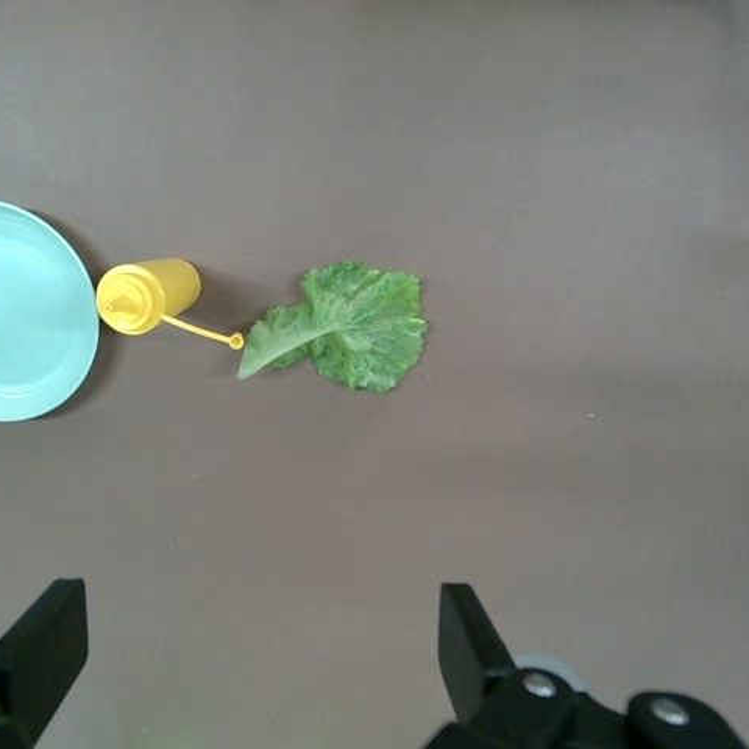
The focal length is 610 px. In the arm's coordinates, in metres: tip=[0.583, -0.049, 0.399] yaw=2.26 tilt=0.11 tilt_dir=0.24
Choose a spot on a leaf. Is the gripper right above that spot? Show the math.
Leaf: pixel (361, 326)
Where the gripper would land: (311, 350)
Error right in the picture: about 0.045 m
Error up in the picture: about 0.023 m
Picture right, in the arm's axes = (cos(yaw), sin(yaw)) = (cos(2.26), sin(2.26)) = (-0.636, 0.772)
Picture up, in the arm's axes = (-sin(yaw), cos(yaw)) = (-0.772, -0.636)
Move = error right * picture right + error up * picture up = 0.045 * (-0.636, 0.772) + 0.023 * (-0.772, -0.636) = (-0.046, 0.020) m
Goal = tip + move = (0.583, -0.049) + (-0.046, 0.020) = (0.537, -0.029) m
Length of the move = sqrt((-0.046)^2 + 0.020^2) = 0.050 m
Lined up (within 0.02 m)? 0.050 >= 0.02, so no
